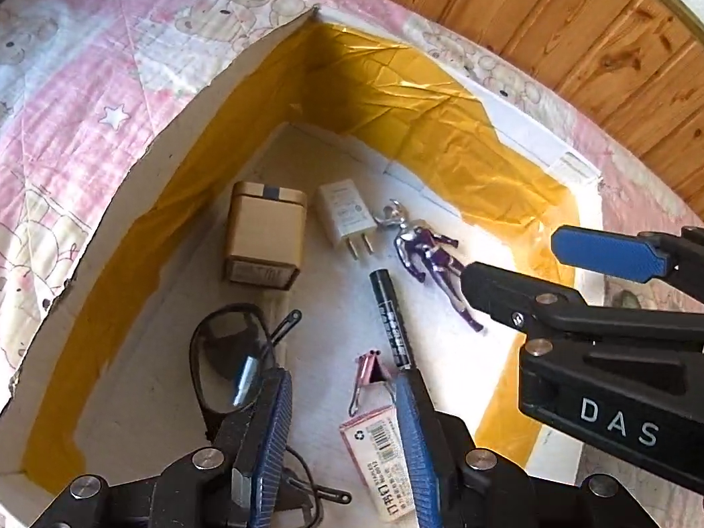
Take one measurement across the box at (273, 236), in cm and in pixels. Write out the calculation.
Real size: about 4.5 cm
Opposite edges: (226, 231), (303, 240)
Size in the image = sqrt((303 - 226)^2 + (240 - 231)^2) = 78 px
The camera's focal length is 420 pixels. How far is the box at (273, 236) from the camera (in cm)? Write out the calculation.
Depth = focal length * real size / size in the image = 420 * 4.5 / 78 = 24.2 cm
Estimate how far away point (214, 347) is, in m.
0.241
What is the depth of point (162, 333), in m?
0.242
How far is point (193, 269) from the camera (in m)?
0.262
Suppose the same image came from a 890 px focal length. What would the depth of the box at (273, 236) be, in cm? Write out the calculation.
Depth = focal length * real size / size in the image = 890 * 4.5 / 78 = 51.3 cm
